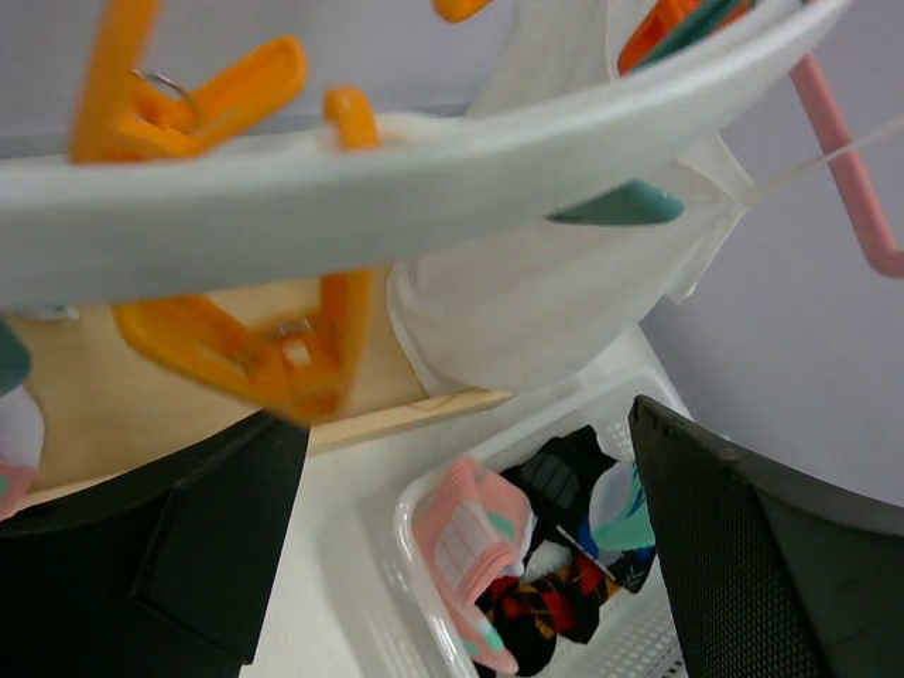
What is the remaining forward travel for the fingers to reach the long white garment at (x=510, y=311)? Answer: 22.3 centimetres
Please say whether the long white garment at (x=510, y=311) lies to the right of the robot's hand. Answer: Yes
